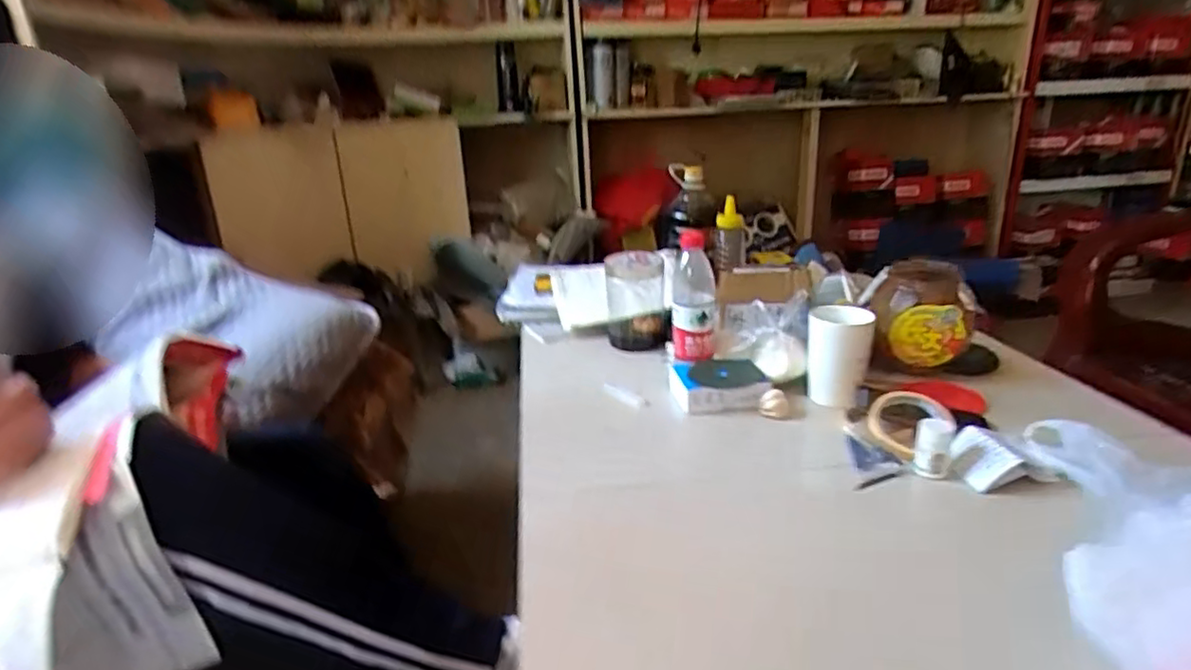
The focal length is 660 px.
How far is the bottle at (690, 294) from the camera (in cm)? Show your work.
Edges: (694, 229), (693, 361)
Real span ≈ 20.0 cm
Span in the image = √((694 − 693)² + (361 − 229)²) = 132 px
Depth = focal length × real span / span in the image = 660 × 20.0 / 132 = 100.0 cm
